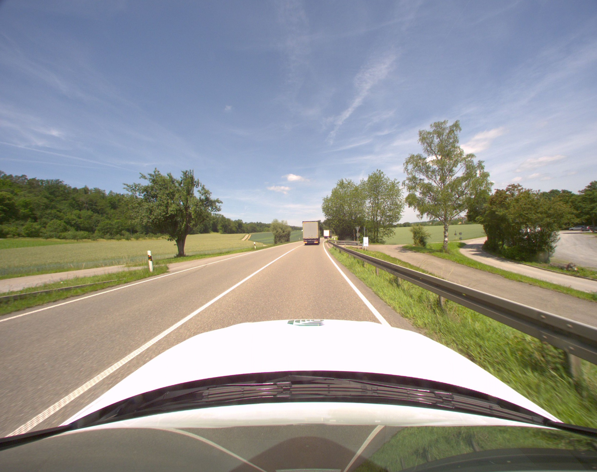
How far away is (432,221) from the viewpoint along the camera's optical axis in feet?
88.1

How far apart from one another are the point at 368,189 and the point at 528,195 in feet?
84.5

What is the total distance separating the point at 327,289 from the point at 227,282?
11.6 feet

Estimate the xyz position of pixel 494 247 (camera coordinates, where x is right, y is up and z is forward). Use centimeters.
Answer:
(2953, -195, 3435)

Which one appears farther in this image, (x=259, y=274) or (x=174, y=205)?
(x=174, y=205)

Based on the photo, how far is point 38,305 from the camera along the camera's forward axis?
5393 millimetres

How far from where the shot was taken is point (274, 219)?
78807 mm

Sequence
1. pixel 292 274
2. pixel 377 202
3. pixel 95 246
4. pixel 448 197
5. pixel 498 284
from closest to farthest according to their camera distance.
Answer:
pixel 292 274, pixel 498 284, pixel 448 197, pixel 377 202, pixel 95 246

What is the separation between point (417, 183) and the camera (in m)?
29.4

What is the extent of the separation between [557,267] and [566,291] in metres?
12.3

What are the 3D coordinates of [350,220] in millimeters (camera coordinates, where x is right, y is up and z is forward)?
(9836, 2931, 45705)

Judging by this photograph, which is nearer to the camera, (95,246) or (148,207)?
(148,207)

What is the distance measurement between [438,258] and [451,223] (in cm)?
726

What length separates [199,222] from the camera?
87.6 ft

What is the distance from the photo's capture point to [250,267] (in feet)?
37.9

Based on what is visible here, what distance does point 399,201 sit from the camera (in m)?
47.1

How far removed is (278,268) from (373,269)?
14.5 feet

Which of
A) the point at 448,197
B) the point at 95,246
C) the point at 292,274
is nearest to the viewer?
the point at 292,274

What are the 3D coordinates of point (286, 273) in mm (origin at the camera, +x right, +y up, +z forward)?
(-688, -1601, 9436)

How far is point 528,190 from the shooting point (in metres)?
29.0

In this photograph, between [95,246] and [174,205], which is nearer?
[174,205]

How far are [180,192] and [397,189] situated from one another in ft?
128

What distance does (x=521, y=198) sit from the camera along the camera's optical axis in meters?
27.8
